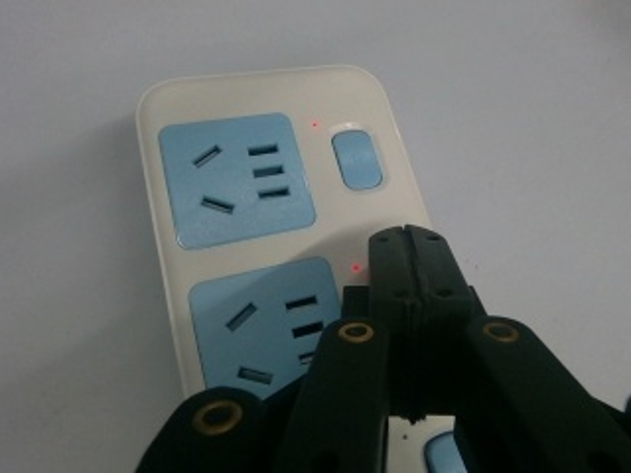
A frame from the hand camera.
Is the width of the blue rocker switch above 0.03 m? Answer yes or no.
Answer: no
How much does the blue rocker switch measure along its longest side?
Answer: ~0.017 m
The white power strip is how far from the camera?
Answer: ~0.115 m
